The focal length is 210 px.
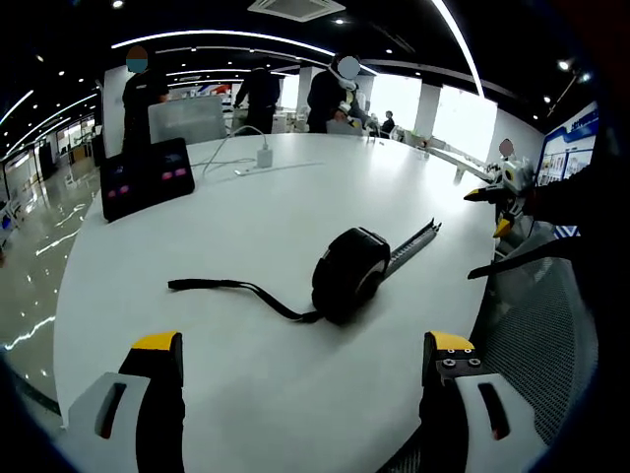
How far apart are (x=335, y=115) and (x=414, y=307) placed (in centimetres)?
150.3

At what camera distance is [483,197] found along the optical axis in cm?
33.5

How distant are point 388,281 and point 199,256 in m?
0.265

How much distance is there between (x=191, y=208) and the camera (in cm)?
36.1

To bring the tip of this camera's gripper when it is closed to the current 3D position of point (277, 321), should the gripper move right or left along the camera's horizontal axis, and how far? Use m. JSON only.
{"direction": "left", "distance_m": 0.038}

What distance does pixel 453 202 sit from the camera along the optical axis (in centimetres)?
59.4

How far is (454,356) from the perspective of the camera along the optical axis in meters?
0.070

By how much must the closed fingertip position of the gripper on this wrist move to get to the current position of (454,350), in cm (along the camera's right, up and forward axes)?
(6.8, 0.4, -4.1)

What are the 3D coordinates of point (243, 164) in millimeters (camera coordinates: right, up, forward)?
(-208, 236, 592)

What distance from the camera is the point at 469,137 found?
3531 mm

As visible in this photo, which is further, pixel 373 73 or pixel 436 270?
pixel 373 73

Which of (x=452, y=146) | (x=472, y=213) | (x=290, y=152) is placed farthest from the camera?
(x=452, y=146)

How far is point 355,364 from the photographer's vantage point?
17.1 cm

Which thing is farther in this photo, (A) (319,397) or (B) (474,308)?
(B) (474,308)

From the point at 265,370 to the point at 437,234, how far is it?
1.377 feet

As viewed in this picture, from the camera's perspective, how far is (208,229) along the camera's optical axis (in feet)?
1.025

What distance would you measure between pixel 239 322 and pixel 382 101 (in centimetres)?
657.8

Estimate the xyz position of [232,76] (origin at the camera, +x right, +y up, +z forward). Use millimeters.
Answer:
(-2458, 5171, 4707)

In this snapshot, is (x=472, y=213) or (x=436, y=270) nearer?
(x=436, y=270)

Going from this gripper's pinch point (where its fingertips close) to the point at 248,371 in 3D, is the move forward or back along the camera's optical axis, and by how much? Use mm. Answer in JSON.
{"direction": "forward", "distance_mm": 37}

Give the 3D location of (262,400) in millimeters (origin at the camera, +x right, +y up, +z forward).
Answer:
(-41, -134, 133)

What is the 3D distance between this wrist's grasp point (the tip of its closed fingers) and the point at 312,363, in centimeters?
7.7

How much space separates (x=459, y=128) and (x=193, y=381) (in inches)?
234.13

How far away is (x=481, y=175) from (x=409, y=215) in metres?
2.672

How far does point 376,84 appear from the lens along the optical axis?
469.2cm

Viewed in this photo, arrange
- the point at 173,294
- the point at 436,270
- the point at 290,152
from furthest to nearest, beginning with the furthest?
the point at 290,152 > the point at 436,270 > the point at 173,294

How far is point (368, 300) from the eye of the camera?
0.777 ft
